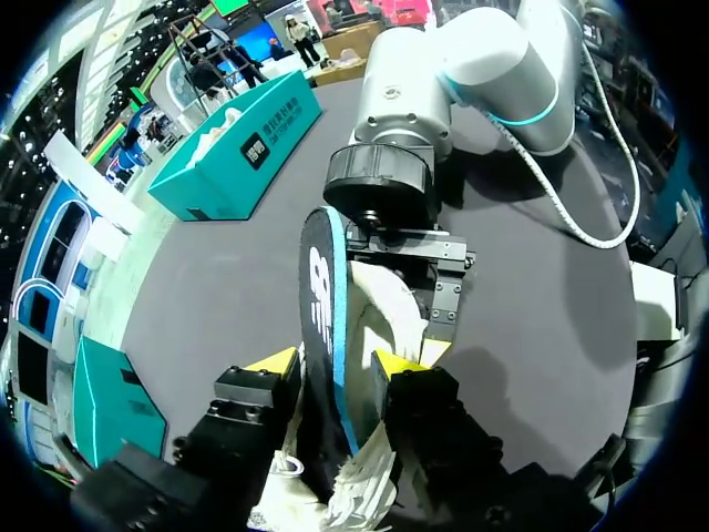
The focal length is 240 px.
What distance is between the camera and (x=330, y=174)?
0.132m

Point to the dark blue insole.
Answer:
(325, 298)

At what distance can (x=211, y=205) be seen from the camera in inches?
14.72

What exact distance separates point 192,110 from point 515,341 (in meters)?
6.745

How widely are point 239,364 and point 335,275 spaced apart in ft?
0.775

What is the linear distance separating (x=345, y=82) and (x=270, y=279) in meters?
0.727

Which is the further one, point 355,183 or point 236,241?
point 236,241

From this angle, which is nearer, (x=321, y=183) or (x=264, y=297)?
(x=264, y=297)

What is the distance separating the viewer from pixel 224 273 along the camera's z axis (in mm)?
342

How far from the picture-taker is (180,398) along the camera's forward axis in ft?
0.841

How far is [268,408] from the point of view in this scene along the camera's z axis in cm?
7.1

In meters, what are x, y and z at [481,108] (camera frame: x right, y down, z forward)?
(0.141, -0.165, 0.174)

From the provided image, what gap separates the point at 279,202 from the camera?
37.7 cm

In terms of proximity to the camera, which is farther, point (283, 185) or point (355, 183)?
point (283, 185)

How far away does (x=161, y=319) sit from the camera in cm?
35.5

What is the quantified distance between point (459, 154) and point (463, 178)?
58 millimetres

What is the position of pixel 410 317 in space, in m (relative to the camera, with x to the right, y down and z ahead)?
(0.043, 0.035, 0.150)

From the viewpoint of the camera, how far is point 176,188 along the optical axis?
0.344 m
